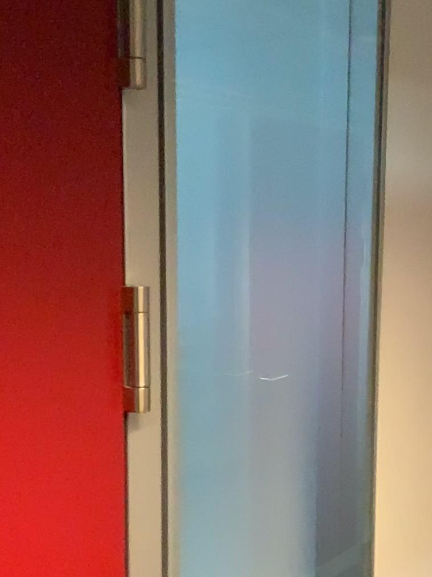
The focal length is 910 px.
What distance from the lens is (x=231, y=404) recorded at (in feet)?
5.05

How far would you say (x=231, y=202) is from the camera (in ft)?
4.93

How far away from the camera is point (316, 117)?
1338 millimetres

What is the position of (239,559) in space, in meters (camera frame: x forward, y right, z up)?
(1.54, 0.04, -0.46)

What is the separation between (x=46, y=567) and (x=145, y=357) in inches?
8.6

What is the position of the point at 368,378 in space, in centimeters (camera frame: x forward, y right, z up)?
(129, 22, -13)

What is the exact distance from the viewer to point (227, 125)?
1503 mm

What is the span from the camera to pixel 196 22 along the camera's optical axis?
5.00 feet

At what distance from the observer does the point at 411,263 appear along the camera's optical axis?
1.38 metres

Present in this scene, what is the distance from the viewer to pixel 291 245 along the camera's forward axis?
1.41 m

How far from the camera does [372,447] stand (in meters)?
1.31

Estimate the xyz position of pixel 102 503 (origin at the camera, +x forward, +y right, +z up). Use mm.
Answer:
(862, -107, -203)

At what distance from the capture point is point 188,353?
1.54 m

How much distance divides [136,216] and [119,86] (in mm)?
120
